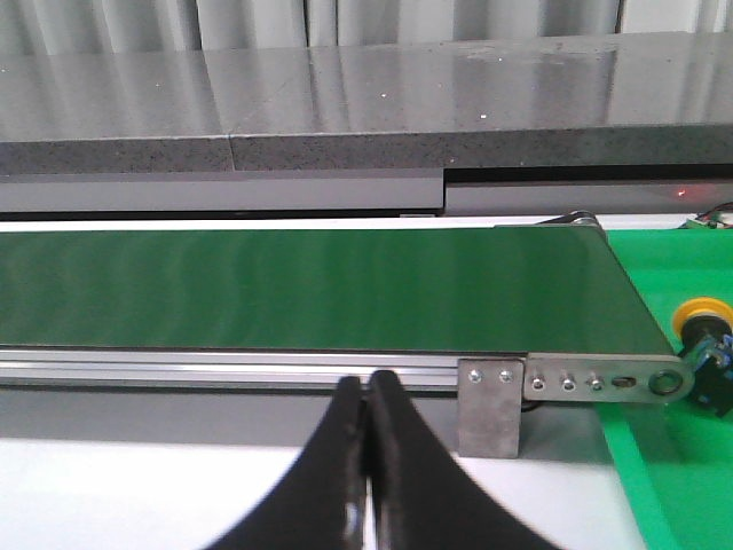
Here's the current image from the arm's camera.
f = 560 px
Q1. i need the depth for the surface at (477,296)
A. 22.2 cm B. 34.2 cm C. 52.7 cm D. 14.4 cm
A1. B.

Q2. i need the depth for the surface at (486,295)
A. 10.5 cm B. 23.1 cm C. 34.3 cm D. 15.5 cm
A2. C.

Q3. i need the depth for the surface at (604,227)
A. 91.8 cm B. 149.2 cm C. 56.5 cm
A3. C.

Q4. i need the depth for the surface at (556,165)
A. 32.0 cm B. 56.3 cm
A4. B.

